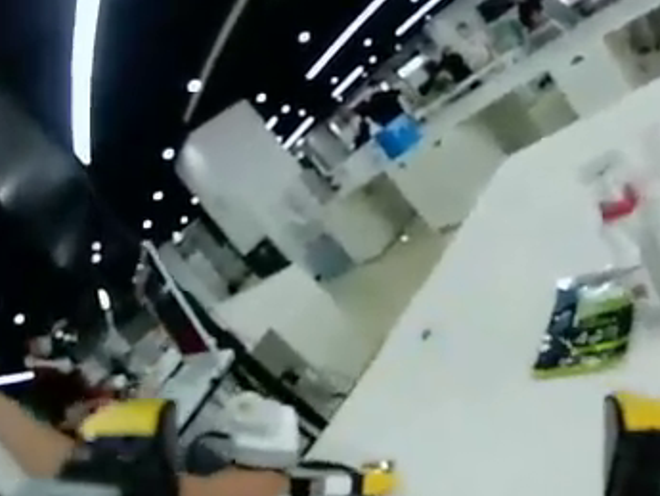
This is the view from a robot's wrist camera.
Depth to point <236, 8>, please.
about 116.1 in
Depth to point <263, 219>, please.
about 185.1 in
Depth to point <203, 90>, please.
about 167.5 in
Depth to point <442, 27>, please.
about 189.7 in
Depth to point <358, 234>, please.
about 158.0 in
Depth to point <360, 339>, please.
about 93.0 in
